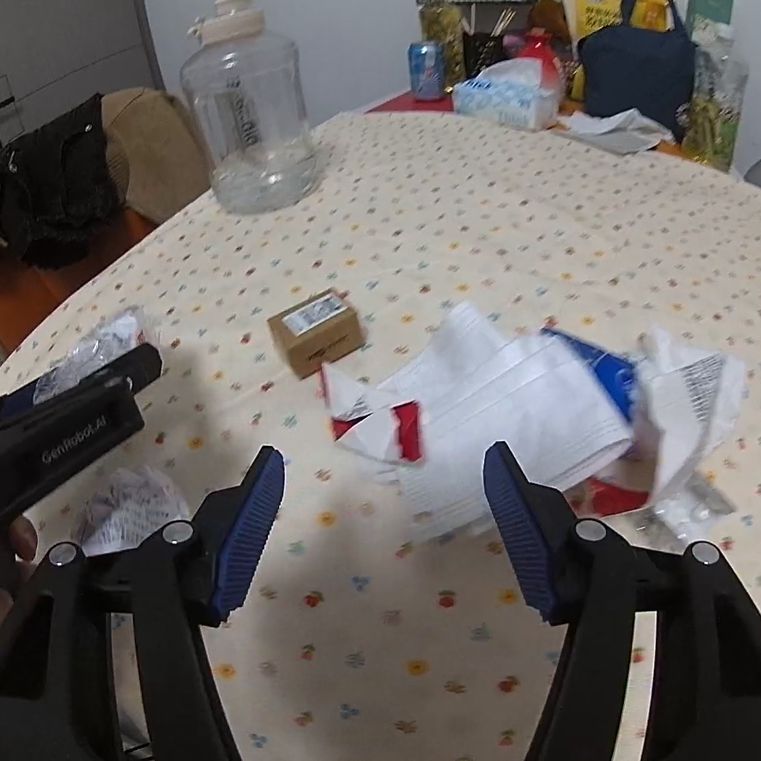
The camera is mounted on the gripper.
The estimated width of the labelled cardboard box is 1.9 inches.
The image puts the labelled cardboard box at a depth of 8.9 inches.
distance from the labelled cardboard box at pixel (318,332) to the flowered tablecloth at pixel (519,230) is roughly 7.9 inches
